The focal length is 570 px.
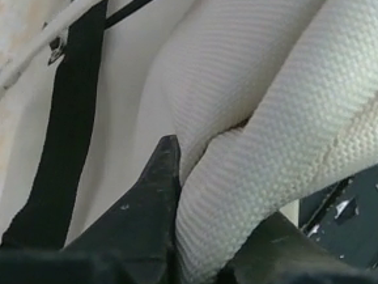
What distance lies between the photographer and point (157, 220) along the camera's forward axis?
0.302 ft

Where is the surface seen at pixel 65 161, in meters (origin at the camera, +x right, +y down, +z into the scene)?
(-0.094, 0.014, 0.439)

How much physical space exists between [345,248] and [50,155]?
0.828 feet

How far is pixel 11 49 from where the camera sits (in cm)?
45.5

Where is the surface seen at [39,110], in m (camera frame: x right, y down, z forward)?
(-0.120, -0.026, 0.459)

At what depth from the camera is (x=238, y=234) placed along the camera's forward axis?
8.6 centimetres

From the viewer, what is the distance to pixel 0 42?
1.488 ft

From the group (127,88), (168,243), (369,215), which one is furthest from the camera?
(369,215)

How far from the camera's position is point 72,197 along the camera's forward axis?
440 millimetres

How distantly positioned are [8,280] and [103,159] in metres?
0.414

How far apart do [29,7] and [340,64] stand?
1.340 feet

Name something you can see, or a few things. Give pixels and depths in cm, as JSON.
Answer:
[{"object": "cream cloth", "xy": [369, 30], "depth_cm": 8.6}]

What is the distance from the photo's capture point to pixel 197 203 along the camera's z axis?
3.54 inches

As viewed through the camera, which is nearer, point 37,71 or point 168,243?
point 168,243

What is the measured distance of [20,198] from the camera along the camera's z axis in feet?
1.522

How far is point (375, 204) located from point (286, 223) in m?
0.413

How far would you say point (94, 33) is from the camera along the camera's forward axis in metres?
0.429
